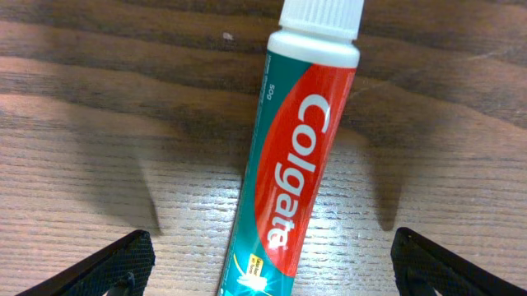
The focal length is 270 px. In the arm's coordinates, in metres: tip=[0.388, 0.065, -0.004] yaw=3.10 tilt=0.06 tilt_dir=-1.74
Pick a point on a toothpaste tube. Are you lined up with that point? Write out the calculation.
Toothpaste tube: pixel (311, 61)
Going straight down, the gripper lands at: (262, 243)
Error right in the image ≈ 0.010 m
Error up in the image ≈ 0.063 m
Image right, in the arm's axes = (cos(yaw), sin(yaw)) = (cos(3.10), sin(3.10)) = (-0.999, 0.042)
Image up, in the arm's axes = (-sin(yaw), cos(yaw)) = (-0.042, -0.999)
Move = error right · image right + error up · image up = 0.010 · (-0.999, 0.042) + 0.063 · (-0.042, -0.999) = (-0.013, -0.063) m
New position = tip + move = (0.388, 0.065) + (-0.013, -0.063) = (0.375, 0.002) m
Distance to move = √((-0.013)² + (-0.063)²) = 0.064 m
Lined up (within 0.02 m)? 0.064 ≥ 0.02, so no
